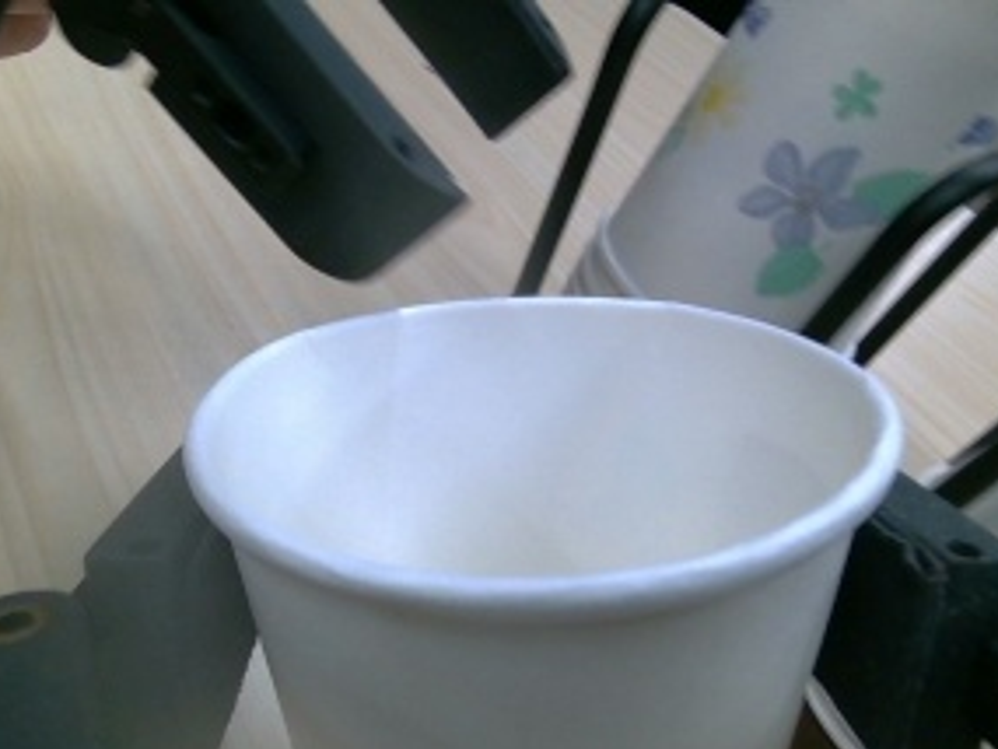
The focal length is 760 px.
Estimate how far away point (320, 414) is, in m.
0.091
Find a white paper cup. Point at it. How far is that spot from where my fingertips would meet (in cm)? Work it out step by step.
Where the fingertips would meet: at (503, 463), depth ~ 11.2 cm
White paper cup: at (541, 491), depth ~ 10.7 cm
Forward = object depth - fingertip depth = 10.7 - 11.2 = -0.5 cm
Right of the fingertips ~ 0.5 cm
Down from the fingertips ~ 0.4 cm
Total distance = sqrt(forward**2 + right**2 + down**2) = sqrt((-0.5)**2 + 0.5**2 + 0.4**2) = 0.8 cm
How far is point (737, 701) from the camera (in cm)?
6.1
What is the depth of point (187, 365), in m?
0.219
